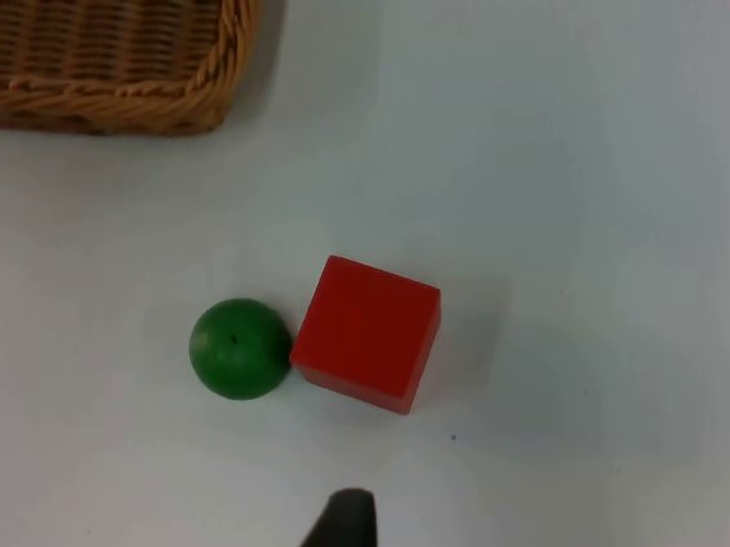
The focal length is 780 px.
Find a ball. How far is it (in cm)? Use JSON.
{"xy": [241, 348], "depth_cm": 32.6}
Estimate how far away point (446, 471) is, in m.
0.351
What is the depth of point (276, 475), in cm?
35.2
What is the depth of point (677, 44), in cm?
40.7
